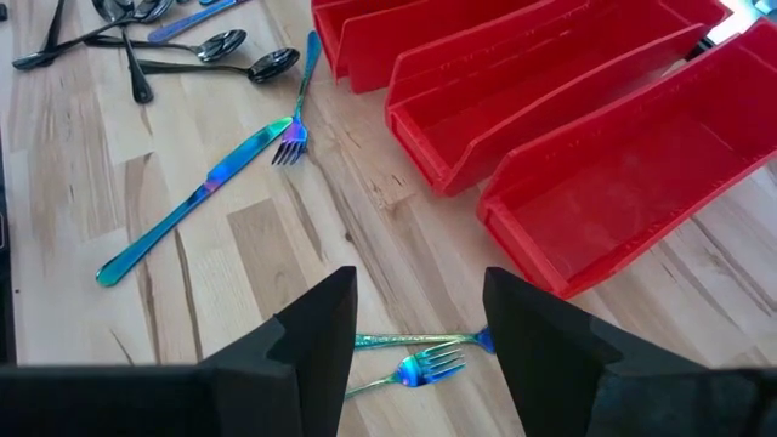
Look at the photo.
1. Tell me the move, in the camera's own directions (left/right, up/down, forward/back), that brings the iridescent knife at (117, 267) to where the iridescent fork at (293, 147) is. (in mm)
140 mm to the right, 113 mm up, 54 mm forward
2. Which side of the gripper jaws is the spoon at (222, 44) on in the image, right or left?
left
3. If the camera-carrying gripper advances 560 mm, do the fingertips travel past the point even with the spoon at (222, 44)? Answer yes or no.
yes
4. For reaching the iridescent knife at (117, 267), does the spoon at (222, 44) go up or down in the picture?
down
